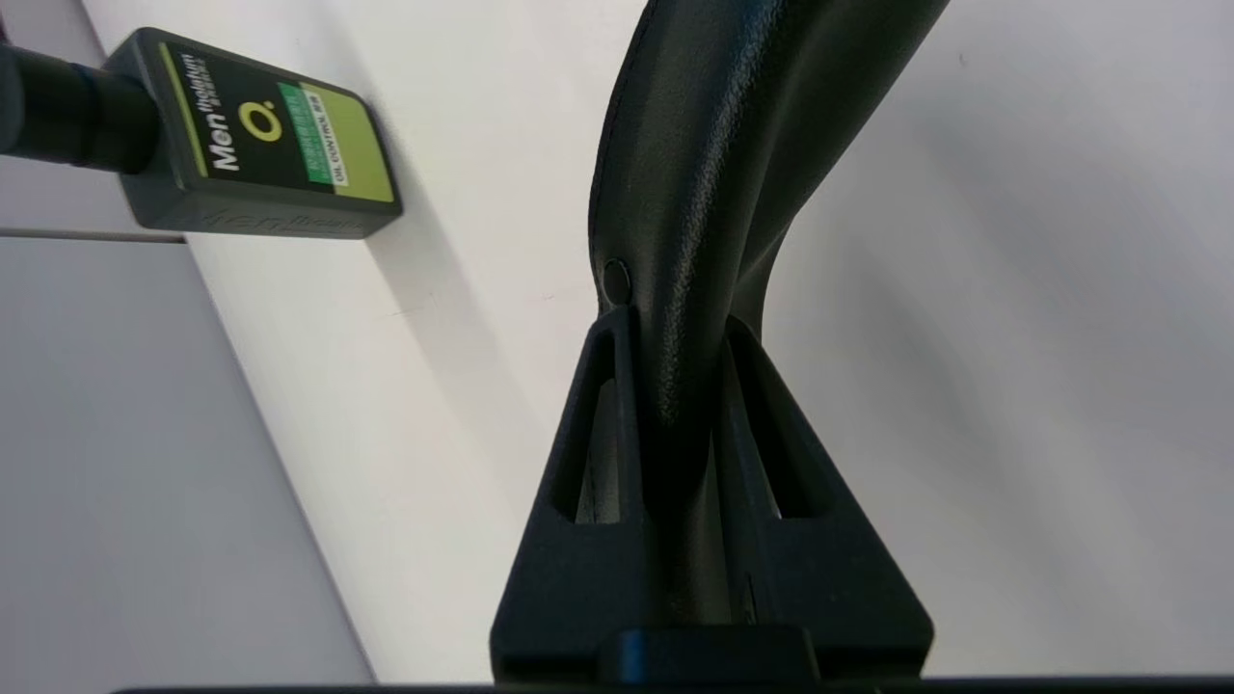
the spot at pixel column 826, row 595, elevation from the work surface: 167 millimetres
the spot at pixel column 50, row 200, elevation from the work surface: 67 millimetres
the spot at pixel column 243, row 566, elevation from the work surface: 50 millimetres
